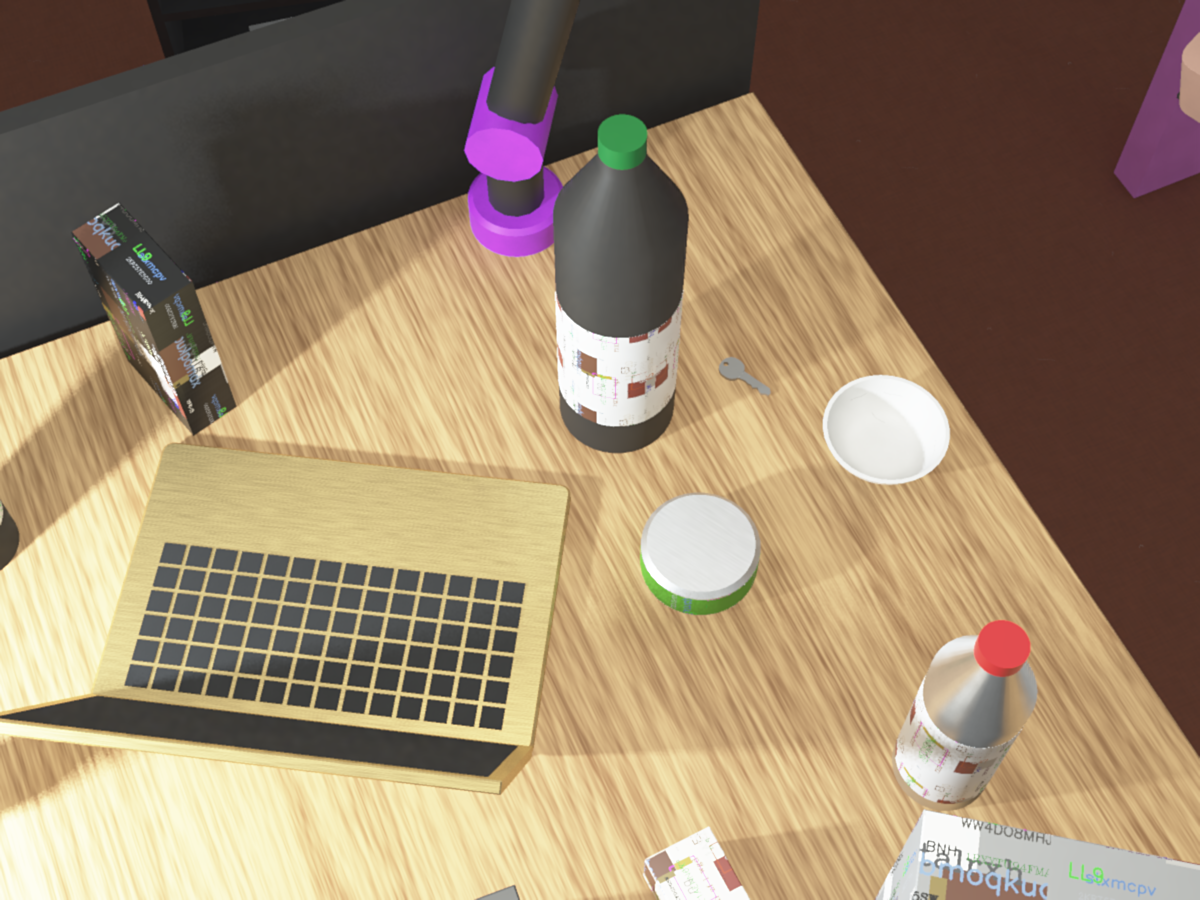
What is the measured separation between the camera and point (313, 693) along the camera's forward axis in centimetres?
114.1

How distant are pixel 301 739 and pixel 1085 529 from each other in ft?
4.84

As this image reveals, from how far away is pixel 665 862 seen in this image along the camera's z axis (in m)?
1.06

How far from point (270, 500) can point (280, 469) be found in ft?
0.09

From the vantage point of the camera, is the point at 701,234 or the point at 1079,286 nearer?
the point at 701,234

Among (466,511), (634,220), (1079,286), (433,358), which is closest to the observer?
(634,220)

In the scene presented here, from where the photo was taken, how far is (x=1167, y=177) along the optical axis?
2502 mm

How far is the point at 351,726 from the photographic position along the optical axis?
1.11 meters

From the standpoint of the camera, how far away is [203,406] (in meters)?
1.24

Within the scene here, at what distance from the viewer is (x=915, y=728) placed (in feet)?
3.45

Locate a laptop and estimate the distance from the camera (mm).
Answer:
[327,621], 1167 mm

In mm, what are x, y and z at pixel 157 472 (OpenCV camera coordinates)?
(-327, 17, 1228)

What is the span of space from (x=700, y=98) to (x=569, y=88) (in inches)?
5.60

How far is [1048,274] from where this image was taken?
244.3 centimetres

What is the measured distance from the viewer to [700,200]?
1.37 meters

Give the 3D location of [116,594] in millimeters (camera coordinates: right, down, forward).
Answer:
(-347, 104, 1191)

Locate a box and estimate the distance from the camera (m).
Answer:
(155, 317), 1.128 m

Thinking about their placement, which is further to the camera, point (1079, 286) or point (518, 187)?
point (1079, 286)

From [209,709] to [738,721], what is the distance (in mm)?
360
